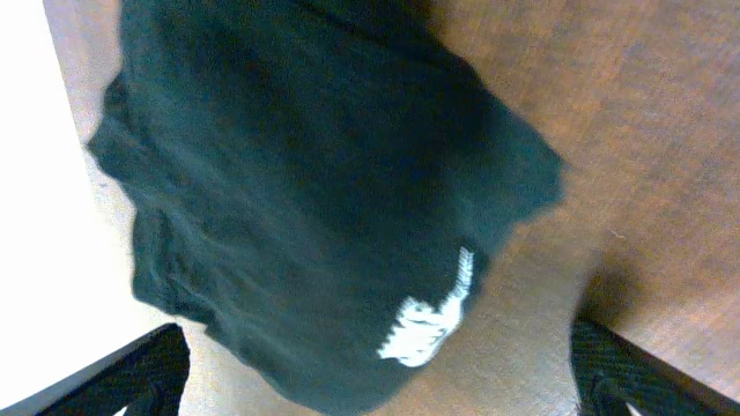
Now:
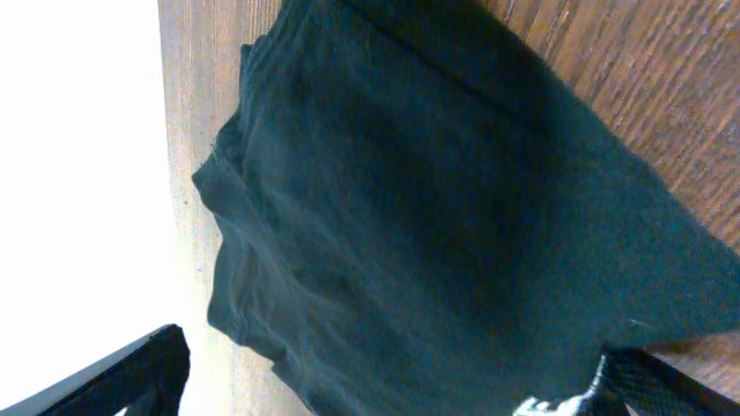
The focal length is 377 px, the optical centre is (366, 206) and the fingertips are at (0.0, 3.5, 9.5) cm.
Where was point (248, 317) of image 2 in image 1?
[171, 284]
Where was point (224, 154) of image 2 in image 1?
[111, 114]
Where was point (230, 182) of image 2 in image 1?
[122, 141]
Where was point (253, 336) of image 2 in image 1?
[182, 304]
